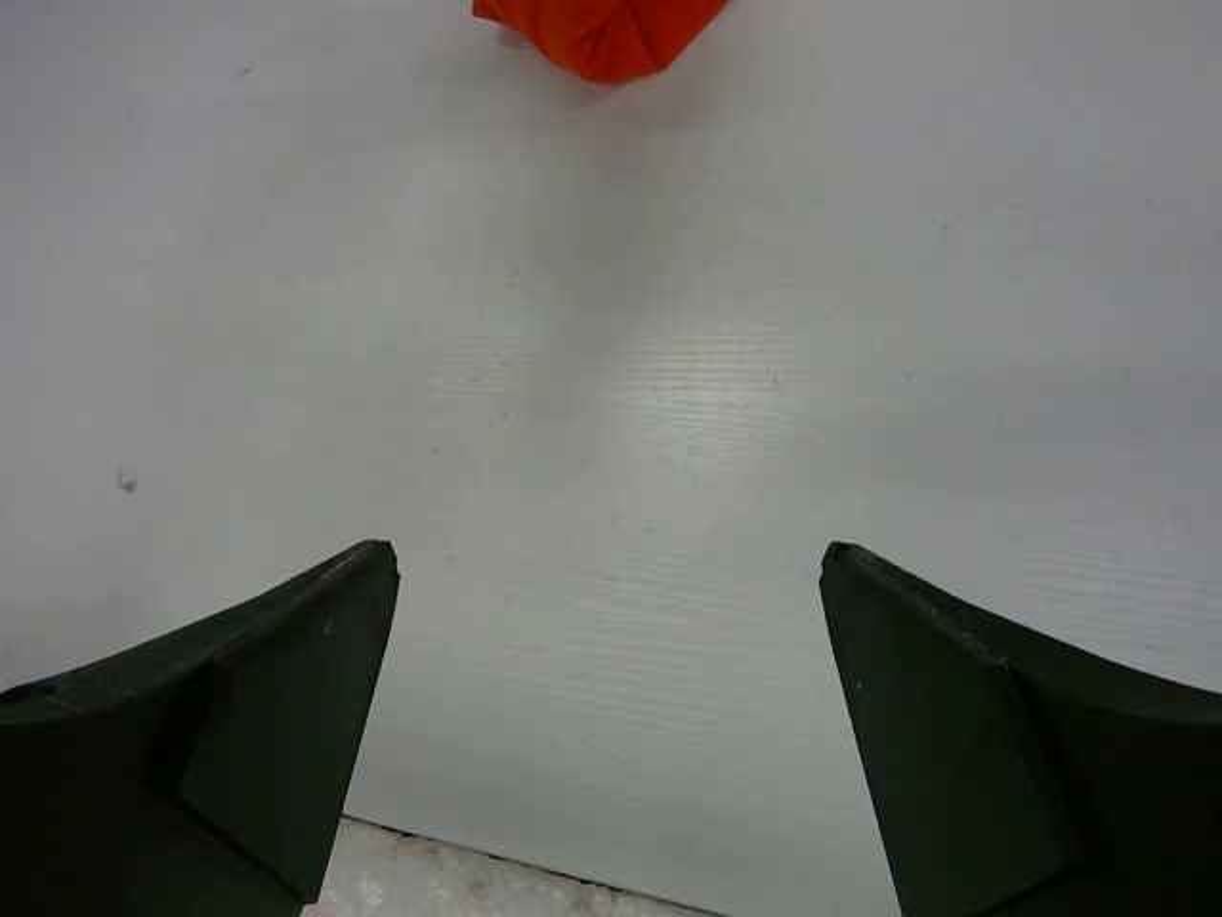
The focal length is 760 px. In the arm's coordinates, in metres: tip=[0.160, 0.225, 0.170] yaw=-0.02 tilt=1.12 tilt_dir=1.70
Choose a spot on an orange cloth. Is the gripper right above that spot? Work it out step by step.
Orange cloth: pixel (608, 39)
Going straight down, the gripper lands at: (732, 603)
Offset right in the image ≈ -0.044 m
Offset up in the image ≈ 0.267 m
Image right, in the arm's axes = (cos(yaw), sin(yaw)) = (cos(-0.02), sin(-0.02)) = (1.000, -0.020)
Image up, in the arm's axes = (-sin(yaw), cos(yaw)) = (0.020, 1.000)
Move = offset right × image right + offset up × image up = -0.044 × (1.000, -0.020) + 0.267 × (0.020, 1.000) = (-0.039, 0.268) m
New position = tip + move = (0.160, 0.225) + (-0.039, 0.268) = (0.121, 0.493) m
Length of the move = √((-0.039)² + 0.268²) = 0.271 m
Lined up (within 0.02 m)? 0.271 ≥ 0.02, so no
